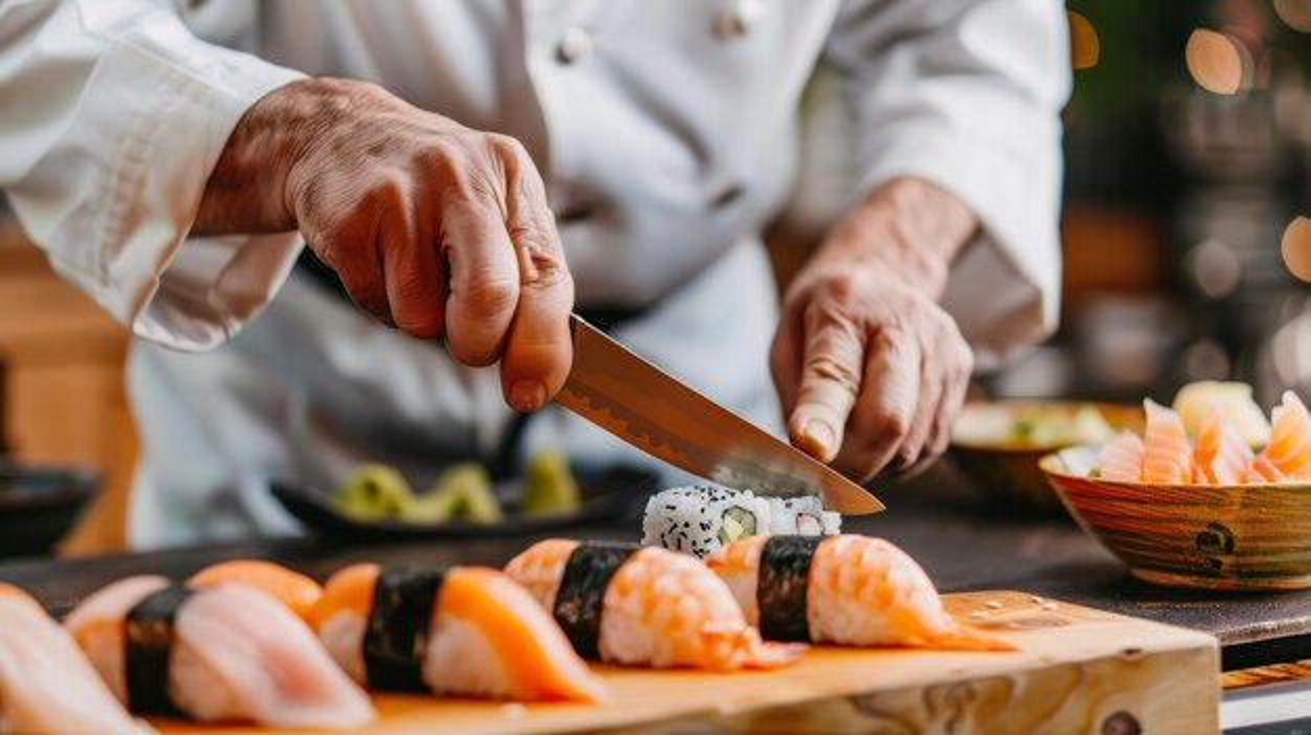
[request] What does the black plate at (591, 509) measure lengthwise?
[reply] 7.5 inches
[request] How long does the sushi roll at (643, 606) measure from end to end?
[reply] 4.4 inches
[request] Which is nearest the camera out of the kitchen knife at (694, 428) and the wooden bowl at (1023, 457)?
[reply] the kitchen knife
[request] Estimate depth: the black plate at (591, 509).
[reply] 50.2 inches
